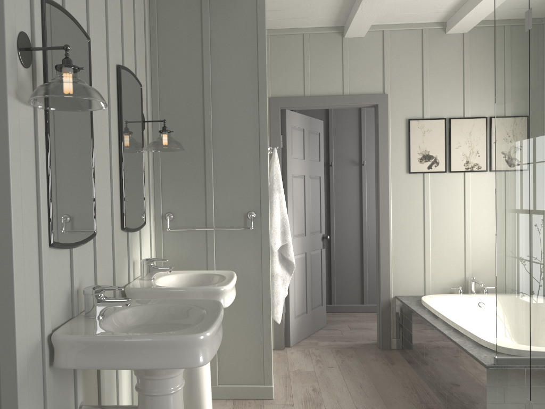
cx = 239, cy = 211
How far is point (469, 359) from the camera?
8.48 feet

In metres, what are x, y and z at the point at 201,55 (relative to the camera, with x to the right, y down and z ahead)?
(-0.25, -1.03, 3.08)

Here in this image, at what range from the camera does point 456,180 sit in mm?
4008

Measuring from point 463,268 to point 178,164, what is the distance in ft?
8.59

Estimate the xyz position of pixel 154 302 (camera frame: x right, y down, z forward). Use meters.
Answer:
(-0.37, 0.39, 2.02)

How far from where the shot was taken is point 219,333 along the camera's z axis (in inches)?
68.3

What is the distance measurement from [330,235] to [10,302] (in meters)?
4.35

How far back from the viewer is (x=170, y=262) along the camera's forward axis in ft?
10.3

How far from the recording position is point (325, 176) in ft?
17.6

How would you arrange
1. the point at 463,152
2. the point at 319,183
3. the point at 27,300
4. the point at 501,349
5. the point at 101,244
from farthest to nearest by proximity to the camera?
the point at 319,183
the point at 463,152
the point at 501,349
the point at 101,244
the point at 27,300

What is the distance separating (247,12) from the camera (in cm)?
305

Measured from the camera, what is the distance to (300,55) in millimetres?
4051

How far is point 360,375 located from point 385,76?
2.45 m

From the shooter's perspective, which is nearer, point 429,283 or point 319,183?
point 429,283

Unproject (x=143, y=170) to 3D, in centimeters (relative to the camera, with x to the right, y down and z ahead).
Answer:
(-57, -25, 278)

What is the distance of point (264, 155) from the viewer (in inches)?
121

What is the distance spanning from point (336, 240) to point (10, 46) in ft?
14.6

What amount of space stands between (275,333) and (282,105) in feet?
6.50

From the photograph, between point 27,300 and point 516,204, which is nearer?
point 27,300

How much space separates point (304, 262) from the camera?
442 cm

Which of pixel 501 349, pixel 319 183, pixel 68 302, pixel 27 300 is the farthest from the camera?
pixel 319 183

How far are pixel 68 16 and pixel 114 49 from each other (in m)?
0.59

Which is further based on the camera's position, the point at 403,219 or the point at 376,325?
the point at 376,325
